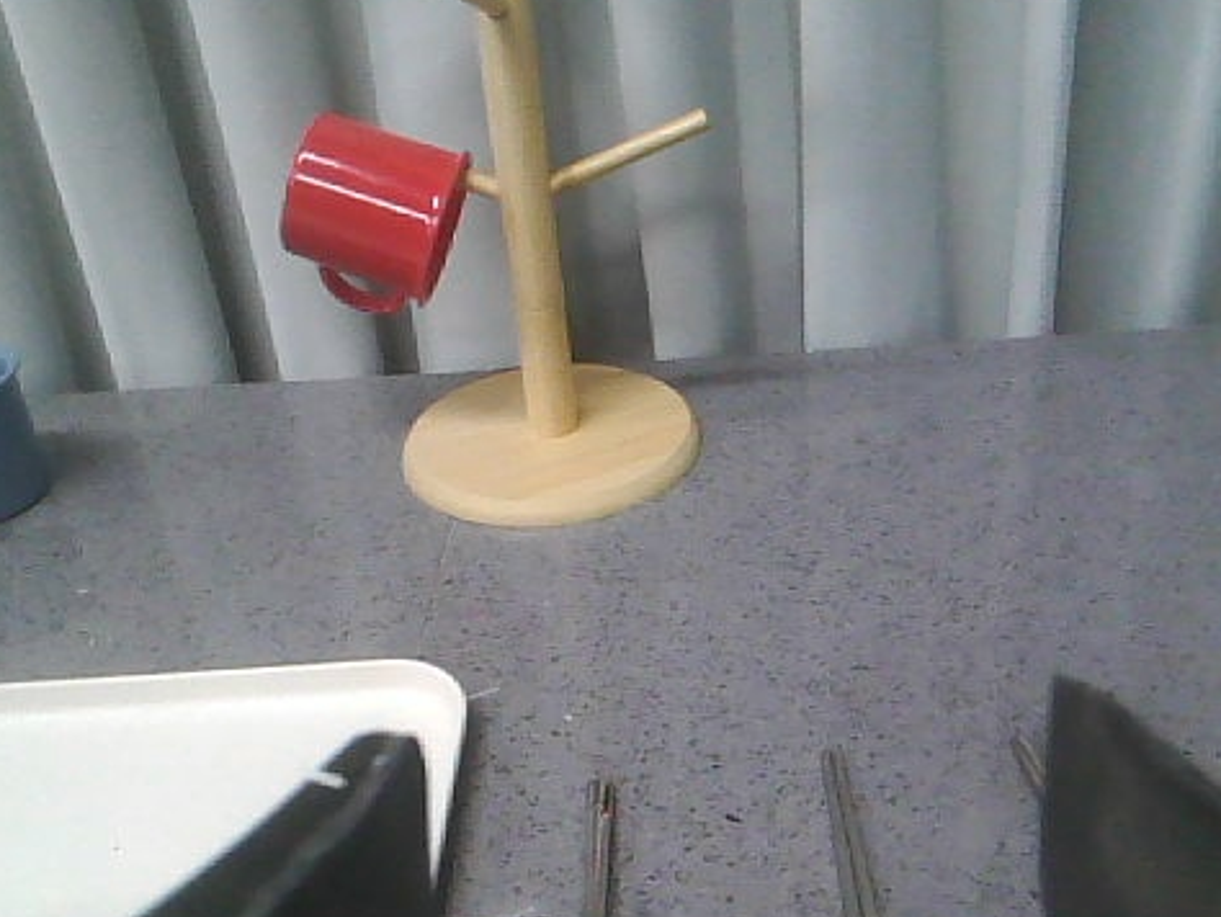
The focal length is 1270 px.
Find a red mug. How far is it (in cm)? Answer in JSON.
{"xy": [374, 199], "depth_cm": 54.5}
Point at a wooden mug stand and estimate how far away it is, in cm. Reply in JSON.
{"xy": [552, 444], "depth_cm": 62.9}
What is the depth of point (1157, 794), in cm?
9.4
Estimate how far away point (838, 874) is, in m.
0.407
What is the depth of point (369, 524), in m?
0.595
